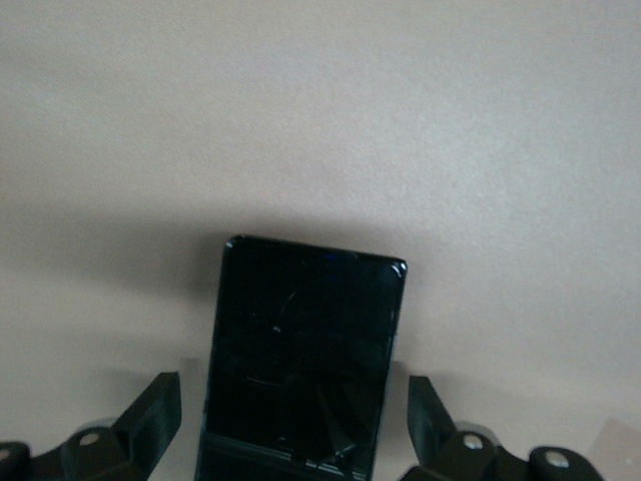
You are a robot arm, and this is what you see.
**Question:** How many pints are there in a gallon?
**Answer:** There are 8 pints in a gallon.

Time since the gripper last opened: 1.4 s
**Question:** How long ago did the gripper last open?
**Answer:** 1.4 s

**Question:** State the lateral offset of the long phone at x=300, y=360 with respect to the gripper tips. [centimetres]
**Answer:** Right 0.2cm

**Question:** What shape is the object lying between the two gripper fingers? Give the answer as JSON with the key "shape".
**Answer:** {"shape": "rectangle with rounded corners"}

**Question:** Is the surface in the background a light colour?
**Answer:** Yes, it is.

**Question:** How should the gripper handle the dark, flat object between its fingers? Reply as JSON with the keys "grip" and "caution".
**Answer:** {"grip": "close gently on the two long side edges", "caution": "avoid squeezing hard or scratching the shiny face"}

